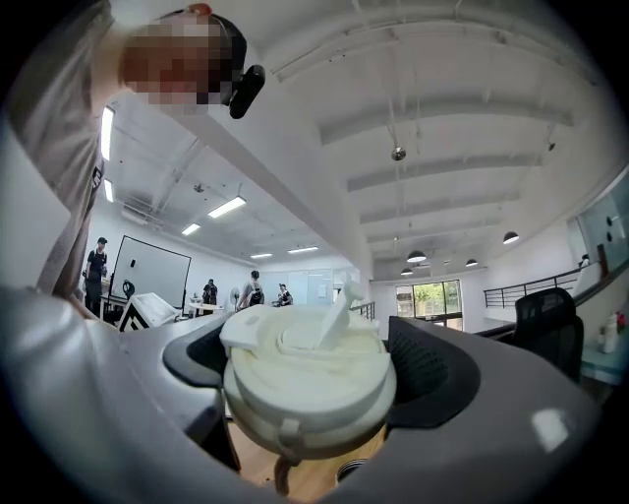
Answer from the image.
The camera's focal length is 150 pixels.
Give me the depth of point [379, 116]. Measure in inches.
Somewhere near 68in.
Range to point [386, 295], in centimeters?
Roughly 626cm from the viewpoint.
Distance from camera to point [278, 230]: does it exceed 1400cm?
no
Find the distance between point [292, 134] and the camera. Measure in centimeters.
Somewhere near 149cm.
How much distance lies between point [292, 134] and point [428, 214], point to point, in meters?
Estimated: 4.65m.
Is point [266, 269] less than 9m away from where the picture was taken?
yes
